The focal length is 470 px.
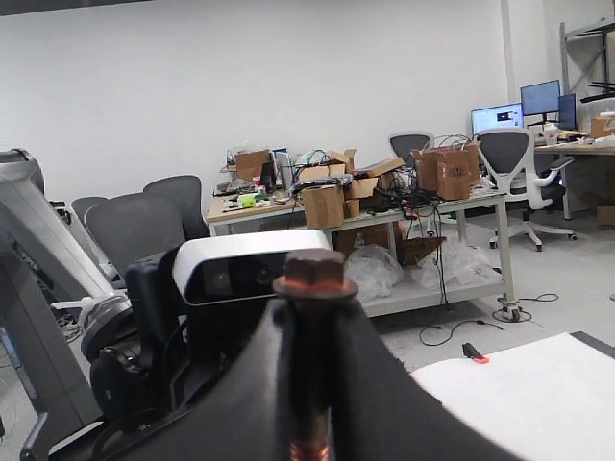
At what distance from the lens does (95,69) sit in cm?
332.3

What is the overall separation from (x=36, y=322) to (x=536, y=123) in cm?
412.9

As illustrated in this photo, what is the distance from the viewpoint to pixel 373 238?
2.68 meters

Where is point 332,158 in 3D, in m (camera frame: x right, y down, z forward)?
(0.114, -0.291, 2.728)

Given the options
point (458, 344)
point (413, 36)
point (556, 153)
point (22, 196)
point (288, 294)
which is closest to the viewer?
point (288, 294)

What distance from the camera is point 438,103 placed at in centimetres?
385.2

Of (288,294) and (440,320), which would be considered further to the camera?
(440,320)

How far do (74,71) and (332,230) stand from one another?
233.4 cm

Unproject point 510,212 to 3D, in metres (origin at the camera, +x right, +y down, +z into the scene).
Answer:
(1.488, 0.029, 3.541)

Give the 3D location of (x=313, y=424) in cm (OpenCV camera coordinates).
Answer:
(0.0, 4.9, 10.8)

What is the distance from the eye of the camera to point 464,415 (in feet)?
2.03

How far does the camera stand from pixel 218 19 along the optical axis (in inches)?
134.84

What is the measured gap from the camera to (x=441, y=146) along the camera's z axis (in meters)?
2.39

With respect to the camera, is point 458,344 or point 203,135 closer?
point 458,344

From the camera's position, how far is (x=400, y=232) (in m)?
2.71

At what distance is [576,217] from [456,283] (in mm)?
1663

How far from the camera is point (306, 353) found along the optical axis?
105 mm

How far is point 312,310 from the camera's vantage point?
0.10 metres

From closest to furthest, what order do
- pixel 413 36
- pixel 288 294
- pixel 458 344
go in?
1. pixel 288 294
2. pixel 458 344
3. pixel 413 36

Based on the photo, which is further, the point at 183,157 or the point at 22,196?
the point at 183,157

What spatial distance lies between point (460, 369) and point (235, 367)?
717mm

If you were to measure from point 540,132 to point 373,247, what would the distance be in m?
1.93

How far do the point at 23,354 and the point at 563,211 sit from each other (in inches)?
149.16
